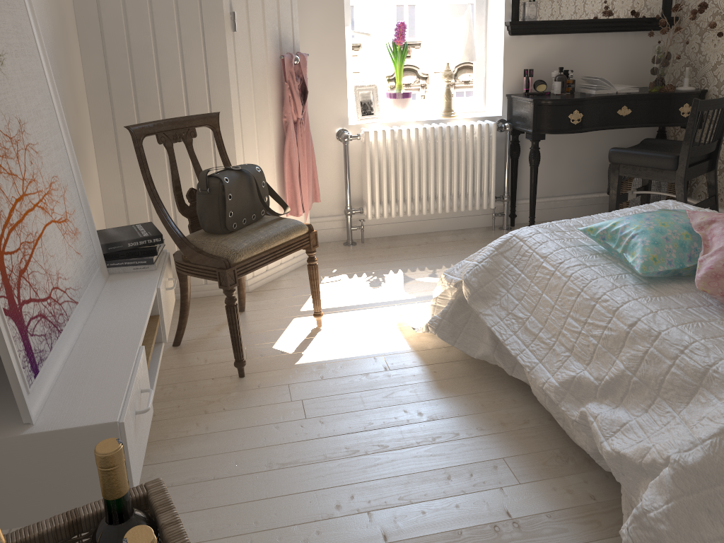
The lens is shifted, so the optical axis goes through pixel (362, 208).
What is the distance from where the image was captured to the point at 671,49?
3.62 m

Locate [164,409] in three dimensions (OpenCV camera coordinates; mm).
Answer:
(-660, 671, 2082)

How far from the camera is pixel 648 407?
1420 millimetres

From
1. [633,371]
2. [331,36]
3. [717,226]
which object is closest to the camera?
[633,371]

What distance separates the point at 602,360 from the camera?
1.61m

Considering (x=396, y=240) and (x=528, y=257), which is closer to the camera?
(x=528, y=257)

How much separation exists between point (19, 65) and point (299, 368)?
136 centimetres

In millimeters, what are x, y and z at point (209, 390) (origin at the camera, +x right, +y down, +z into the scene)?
(-534, 638, 2187)

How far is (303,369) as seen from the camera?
2.31 m

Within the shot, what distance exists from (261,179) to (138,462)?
4.24 ft

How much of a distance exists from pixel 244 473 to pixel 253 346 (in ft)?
2.51

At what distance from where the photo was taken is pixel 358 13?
3.72m

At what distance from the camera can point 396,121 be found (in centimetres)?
368

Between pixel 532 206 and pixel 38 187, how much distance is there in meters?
2.74

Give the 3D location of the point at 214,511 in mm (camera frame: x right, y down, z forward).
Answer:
(-383, 787, 1621)

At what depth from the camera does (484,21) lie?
12.7 feet

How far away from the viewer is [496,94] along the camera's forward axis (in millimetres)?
3845

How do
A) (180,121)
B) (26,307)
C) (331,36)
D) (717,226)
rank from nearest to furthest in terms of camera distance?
1. (26,307)
2. (717,226)
3. (180,121)
4. (331,36)

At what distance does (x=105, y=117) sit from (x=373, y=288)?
1447 mm

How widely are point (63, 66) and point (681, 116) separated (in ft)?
10.5

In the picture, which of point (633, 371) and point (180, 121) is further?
point (180, 121)

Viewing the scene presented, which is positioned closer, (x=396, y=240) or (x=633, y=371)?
(x=633, y=371)

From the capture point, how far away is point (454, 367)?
229cm
